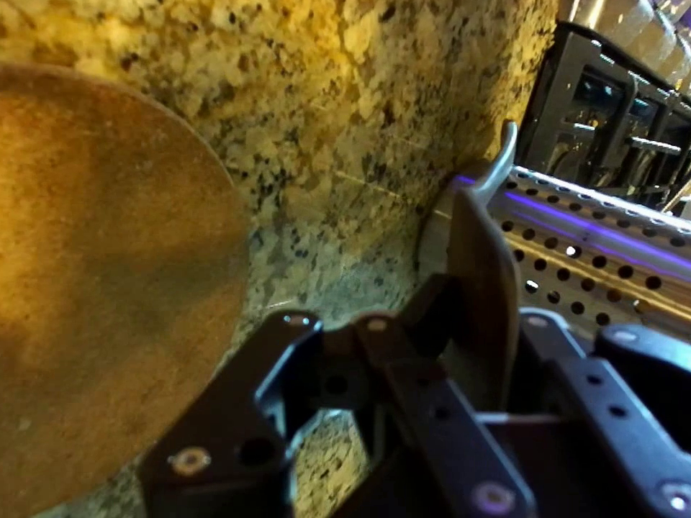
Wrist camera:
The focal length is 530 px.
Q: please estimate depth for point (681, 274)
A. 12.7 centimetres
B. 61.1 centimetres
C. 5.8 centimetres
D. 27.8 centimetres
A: D
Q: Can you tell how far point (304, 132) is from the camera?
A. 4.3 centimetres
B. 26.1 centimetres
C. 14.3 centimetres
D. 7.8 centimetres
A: B
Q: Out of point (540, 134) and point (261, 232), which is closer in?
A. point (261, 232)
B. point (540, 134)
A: A
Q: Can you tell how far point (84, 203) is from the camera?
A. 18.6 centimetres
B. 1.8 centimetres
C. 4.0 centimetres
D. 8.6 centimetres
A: A
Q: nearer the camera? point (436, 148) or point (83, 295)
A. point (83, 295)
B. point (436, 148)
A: A
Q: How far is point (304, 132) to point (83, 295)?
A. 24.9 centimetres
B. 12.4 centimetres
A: B
